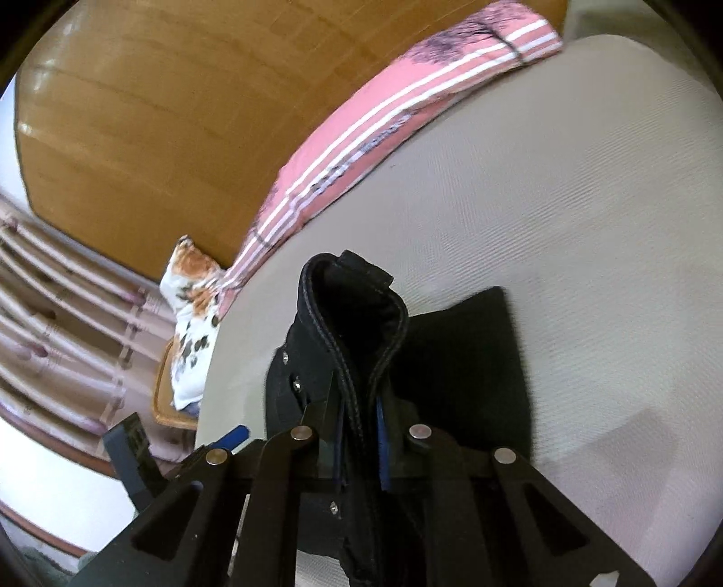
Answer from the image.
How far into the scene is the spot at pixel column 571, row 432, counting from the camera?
0.107 meters.
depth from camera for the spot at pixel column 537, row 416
0.126 meters.
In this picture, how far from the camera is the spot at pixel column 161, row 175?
0.579 meters.
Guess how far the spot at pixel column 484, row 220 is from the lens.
0.211 meters.
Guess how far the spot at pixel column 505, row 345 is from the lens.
0.158 meters.
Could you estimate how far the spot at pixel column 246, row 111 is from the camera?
0.464 meters.
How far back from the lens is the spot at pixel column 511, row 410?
0.139 meters.
